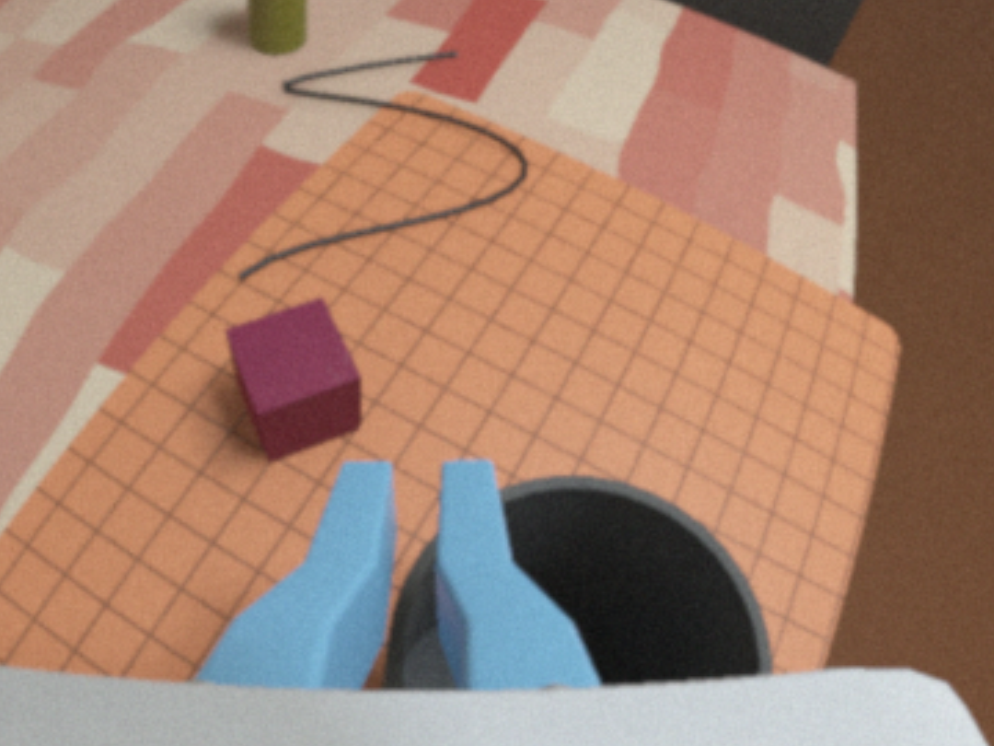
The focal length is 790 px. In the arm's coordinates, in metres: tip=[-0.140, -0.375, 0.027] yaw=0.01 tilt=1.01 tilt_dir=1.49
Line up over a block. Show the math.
Block: at (296, 379)
Going straight down, the gripper lands at: (394, 645)
Offset right in the image ~ -0.032 m
Offset up in the image ~ 0.071 m
Image right, in the arm's axes = (cos(yaw), sin(yaw)) = (cos(0.01), sin(0.01)) = (1.000, 0.010)
Image up, in the arm's axes = (-sin(yaw), cos(yaw)) = (-0.010, 1.000)
Move = offset right * image right + offset up * image up = -0.032 * (1.000, 0.010) + 0.071 * (-0.010, 1.000) = (-0.033, 0.071) m
Target = tip + move = (-0.140, -0.375) + (-0.033, 0.071) = (-0.173, -0.304) m
Distance to move = sqrt((-0.033)**2 + 0.071**2) = 0.078 m
Already lined up (within 0.02 m)? 0.078 >= 0.02, so no
